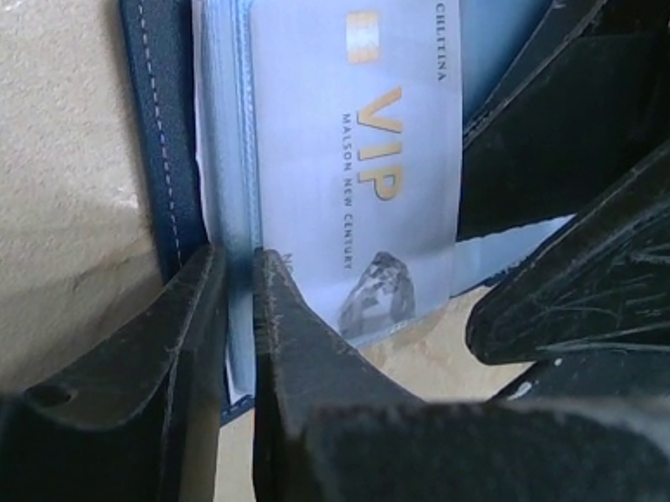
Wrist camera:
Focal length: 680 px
depth to the silvery credit card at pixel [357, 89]: 5.8 inches
sideways alignment to the silvery credit card: 1.0 inches right
